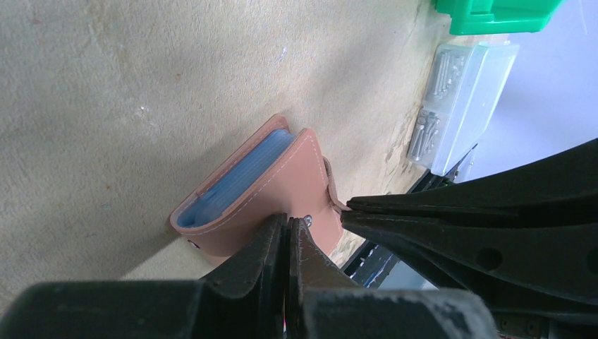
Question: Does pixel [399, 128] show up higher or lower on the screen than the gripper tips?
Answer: higher

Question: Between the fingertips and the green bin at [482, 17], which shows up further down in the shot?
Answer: the fingertips

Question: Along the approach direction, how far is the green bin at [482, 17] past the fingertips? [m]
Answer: 0.157

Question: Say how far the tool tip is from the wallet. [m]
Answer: 0.026

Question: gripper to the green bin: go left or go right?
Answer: right

